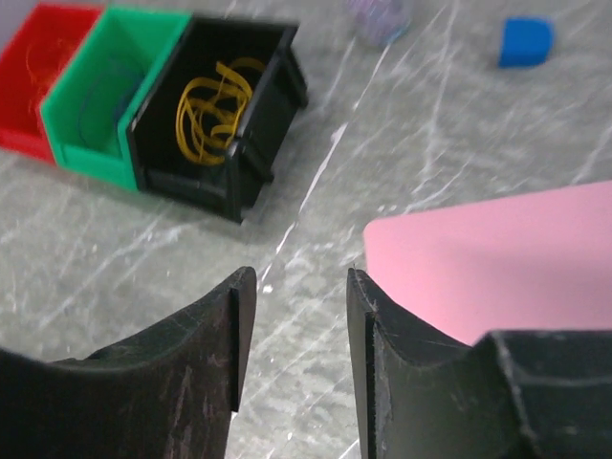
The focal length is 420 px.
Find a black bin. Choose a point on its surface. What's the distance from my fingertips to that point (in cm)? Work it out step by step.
Where the fingertips would meet: at (300, 279), depth: about 14.9 cm
Black bin: at (271, 112), depth: about 36.7 cm
Forward = object depth - fingertip depth = 36.7 - 14.9 = 21.8 cm
Right of the fingertips: about -3.4 cm
Down from the fingertips: about -12.0 cm
Total distance = sqrt(forward^2 + right^2 + down^2) = sqrt(21.8^2 + (-3.4)^2 + (-12.0)^2) = 25.1 cm
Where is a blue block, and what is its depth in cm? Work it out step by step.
Position in the image: (527, 43)
Edge pixels: (502, 42), (553, 42)
Apparent size = 553 - 502 = 51 px
Actual size: about 4.2 cm
Distance = focal length * actual size / apparent size = 420 * 4.2 / 51 = 34.6 cm
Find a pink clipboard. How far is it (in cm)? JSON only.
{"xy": [549, 260], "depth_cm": 31.1}
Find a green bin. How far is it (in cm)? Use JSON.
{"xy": [93, 100], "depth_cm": 45.4}
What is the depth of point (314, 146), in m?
0.41
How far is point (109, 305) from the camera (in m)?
0.40
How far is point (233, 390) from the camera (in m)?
0.11
